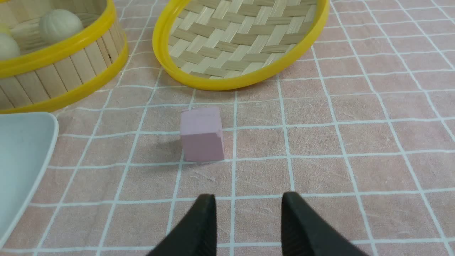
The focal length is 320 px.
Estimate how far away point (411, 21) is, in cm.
44.9
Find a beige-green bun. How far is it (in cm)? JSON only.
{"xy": [60, 20], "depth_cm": 39.2}
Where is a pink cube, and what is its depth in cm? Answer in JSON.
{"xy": [201, 134], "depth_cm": 26.6}
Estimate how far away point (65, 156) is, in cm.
31.2
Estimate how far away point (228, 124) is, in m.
0.324
